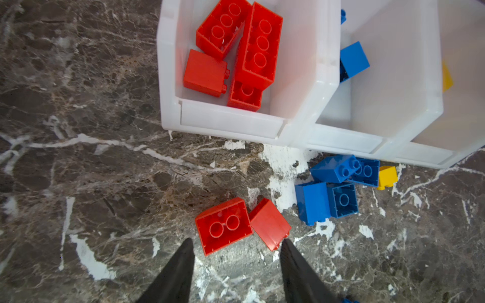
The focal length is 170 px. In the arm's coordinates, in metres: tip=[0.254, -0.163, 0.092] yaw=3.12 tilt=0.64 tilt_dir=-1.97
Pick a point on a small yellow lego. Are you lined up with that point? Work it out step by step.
Small yellow lego: at (387, 177)
Going straight down, the gripper lands at: (215, 219)
Offset right in the picture: about 0.224 m
Offset up in the picture: about 0.034 m
Picture right, in the arm's axes = (cos(yaw), sin(yaw)) = (cos(3.12), sin(3.12)) = (-1.000, 0.022)
Picture up, in the arm's axes = (-sin(yaw), cos(yaw)) = (-0.022, -1.000)
Move = offset right * picture right + offset up * picture up = 0.224 * (-1.000, 0.022) + 0.034 * (-0.022, -1.000) = (-0.225, -0.029) m
Goal = tip + move = (0.254, -0.163) + (-0.225, -0.029) = (0.029, -0.192) m
Distance to move = sqrt((-0.225)^2 + (-0.029)^2) = 0.227 m
Lined up (within 0.02 m)? 0.227 >= 0.02, so no
